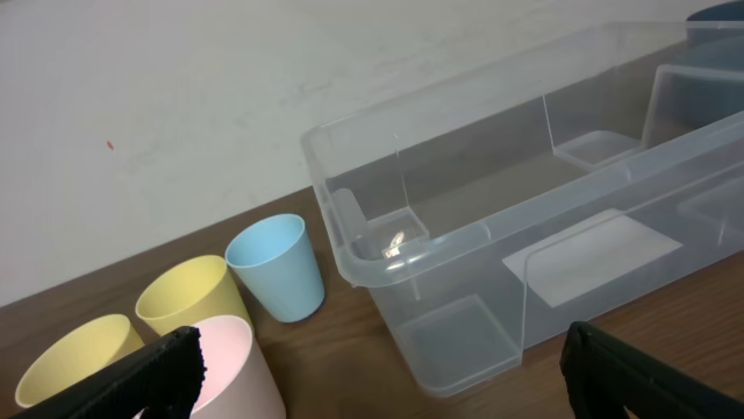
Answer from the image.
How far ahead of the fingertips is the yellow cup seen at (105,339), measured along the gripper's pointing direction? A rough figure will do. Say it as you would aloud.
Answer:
sixteen centimetres
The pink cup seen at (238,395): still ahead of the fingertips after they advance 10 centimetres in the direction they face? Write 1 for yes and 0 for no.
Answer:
0
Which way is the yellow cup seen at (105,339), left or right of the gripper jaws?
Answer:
left
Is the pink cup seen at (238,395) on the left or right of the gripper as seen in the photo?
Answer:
left
